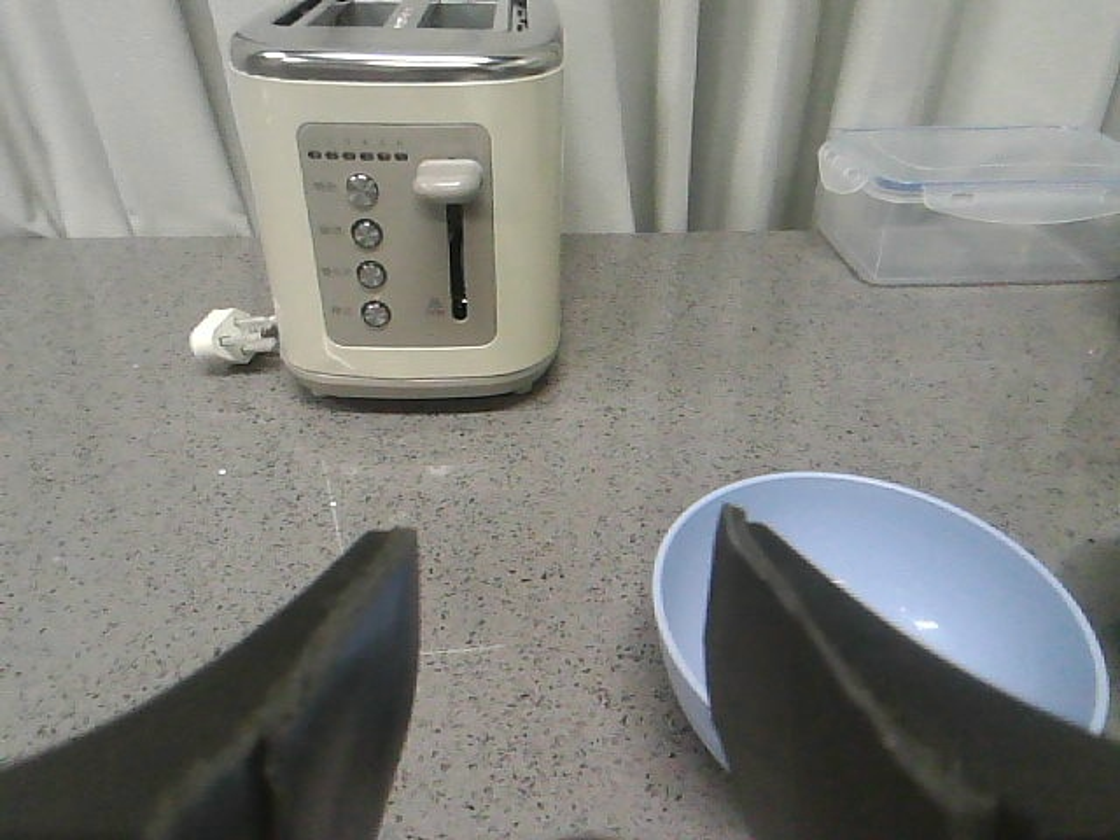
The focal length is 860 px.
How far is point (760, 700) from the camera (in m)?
0.096
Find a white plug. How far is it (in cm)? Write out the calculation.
Pixel: (231, 336)
Opposite edges: (233, 308), (233, 363)
Span in pixels = 363 − 308 = 55 px
Physical span ≈ 3.0 cm
Distance = focal length × physical span ÷ span in pixels = 860 × 3.0 ÷ 55 = 46.9 cm
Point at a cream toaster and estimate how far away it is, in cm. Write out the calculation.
Pixel: (398, 123)
Opposite edges: (254, 198), (560, 198)
Span in pixels = 560 − 254 = 306 px
Physical span ≈ 14.2 cm
Distance = focal length × physical span ÷ span in pixels = 860 × 14.2 ÷ 306 = 39.9 cm
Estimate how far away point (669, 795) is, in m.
0.275
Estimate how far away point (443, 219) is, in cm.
38.9
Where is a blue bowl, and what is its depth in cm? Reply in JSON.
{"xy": [916, 559], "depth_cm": 31.9}
